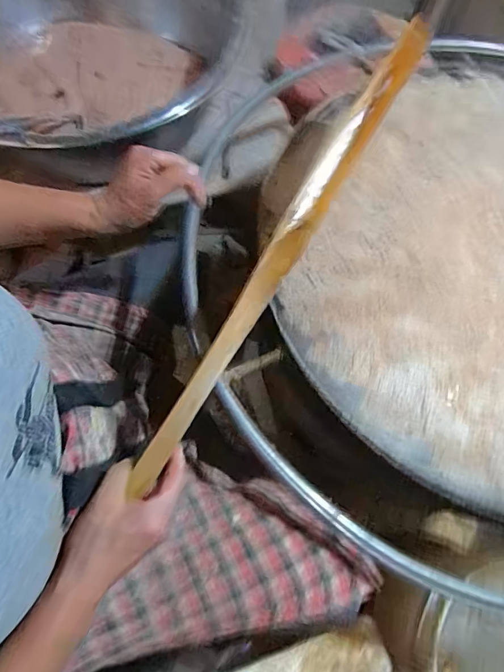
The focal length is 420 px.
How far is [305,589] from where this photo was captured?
0.42m

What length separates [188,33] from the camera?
2.973ft

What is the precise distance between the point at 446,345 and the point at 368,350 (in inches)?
3.49

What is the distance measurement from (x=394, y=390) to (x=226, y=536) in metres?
0.23

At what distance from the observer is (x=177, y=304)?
0.83 meters

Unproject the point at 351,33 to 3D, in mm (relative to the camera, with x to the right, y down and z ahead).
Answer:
(201, -610, 857)

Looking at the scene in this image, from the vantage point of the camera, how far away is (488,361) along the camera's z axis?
46.3 centimetres

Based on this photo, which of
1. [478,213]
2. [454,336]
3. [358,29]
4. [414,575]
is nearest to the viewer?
[414,575]

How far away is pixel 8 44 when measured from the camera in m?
0.88

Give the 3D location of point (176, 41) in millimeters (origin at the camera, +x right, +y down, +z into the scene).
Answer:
(-166, -645, 928)

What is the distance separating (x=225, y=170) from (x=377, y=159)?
0.35 metres

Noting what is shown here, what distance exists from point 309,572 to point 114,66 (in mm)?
991

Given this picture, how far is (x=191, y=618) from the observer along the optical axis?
408 mm

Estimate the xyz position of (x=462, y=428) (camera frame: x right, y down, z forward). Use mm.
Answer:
(217, 95, 438)

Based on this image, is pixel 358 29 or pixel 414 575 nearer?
pixel 414 575

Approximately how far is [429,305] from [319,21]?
2.482ft

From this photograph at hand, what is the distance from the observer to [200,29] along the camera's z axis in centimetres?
88.9

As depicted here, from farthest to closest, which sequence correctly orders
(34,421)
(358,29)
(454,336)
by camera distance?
(358,29), (454,336), (34,421)

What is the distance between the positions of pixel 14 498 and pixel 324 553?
317 mm

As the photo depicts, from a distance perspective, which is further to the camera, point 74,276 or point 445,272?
point 74,276

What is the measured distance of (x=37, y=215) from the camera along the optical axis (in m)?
0.43

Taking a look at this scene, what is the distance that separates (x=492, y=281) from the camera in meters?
0.51

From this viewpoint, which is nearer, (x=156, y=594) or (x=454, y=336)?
(x=156, y=594)
